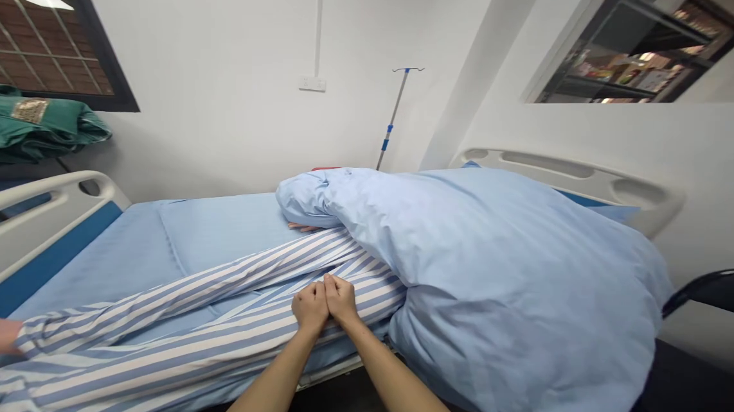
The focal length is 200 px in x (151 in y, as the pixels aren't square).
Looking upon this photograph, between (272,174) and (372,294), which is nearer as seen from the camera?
(372,294)

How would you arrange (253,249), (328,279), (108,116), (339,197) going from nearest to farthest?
(328,279), (339,197), (253,249), (108,116)

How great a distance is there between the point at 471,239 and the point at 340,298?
0.28 meters

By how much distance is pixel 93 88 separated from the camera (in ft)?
2.42

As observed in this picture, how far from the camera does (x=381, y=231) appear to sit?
1.527ft

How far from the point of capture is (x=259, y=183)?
1190 millimetres

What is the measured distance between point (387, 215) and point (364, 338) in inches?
11.52

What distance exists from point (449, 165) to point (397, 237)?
4.843 feet

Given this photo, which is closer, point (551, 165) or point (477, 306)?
point (477, 306)

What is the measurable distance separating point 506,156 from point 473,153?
16.7cm

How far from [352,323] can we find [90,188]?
178.7cm

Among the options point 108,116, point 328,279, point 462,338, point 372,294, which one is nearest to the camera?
point 462,338

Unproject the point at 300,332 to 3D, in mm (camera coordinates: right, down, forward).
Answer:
(-113, 278, 333)

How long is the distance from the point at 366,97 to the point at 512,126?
2.915ft

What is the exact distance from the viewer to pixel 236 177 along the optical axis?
1.12 metres

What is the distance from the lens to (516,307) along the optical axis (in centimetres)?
36.6

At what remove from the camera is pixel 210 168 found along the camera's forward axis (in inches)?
41.33

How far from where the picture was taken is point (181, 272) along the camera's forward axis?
0.51 m

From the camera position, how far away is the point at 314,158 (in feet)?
4.22

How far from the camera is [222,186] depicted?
112.3cm

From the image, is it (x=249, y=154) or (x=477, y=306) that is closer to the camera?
(x=477, y=306)

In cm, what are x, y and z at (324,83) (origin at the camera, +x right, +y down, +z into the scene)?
(-26.9, -103.0, 117.8)

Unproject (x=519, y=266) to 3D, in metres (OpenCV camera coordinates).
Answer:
(0.239, 0.127, 0.396)
